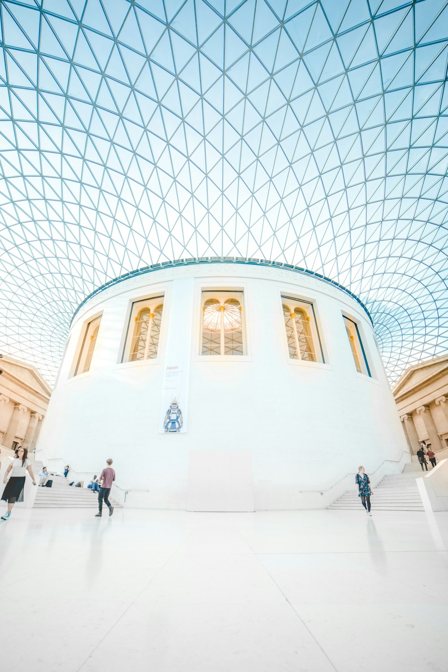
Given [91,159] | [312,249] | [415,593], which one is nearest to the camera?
[415,593]

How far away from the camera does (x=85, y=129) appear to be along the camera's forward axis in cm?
2025

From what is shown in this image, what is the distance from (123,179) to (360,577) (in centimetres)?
2719

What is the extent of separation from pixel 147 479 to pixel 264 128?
1002 inches

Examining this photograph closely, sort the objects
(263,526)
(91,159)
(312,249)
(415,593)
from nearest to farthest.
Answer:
(415,593) → (263,526) → (91,159) → (312,249)

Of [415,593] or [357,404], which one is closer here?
[415,593]

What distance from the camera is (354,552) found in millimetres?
4773

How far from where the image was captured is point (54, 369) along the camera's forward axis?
48312 millimetres

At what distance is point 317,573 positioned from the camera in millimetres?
3666

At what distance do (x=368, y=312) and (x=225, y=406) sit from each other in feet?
71.5

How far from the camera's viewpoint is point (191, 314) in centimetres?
2250

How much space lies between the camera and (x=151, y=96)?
18.6 metres

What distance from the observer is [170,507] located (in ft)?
54.3

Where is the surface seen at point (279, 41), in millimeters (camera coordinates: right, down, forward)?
(3271, -17249, 16359)

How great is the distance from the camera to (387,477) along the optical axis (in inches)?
767

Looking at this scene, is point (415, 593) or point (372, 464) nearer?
point (415, 593)

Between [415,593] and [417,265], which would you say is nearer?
[415,593]

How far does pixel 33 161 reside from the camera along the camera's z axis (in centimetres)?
2220

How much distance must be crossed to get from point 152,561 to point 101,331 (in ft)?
76.2

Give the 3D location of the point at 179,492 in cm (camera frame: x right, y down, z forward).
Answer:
(-271, 948, 1694)

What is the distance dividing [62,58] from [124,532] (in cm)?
2467

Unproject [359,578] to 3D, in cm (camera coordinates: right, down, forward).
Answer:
(164, 293, 337)

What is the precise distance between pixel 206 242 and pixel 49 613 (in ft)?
85.9
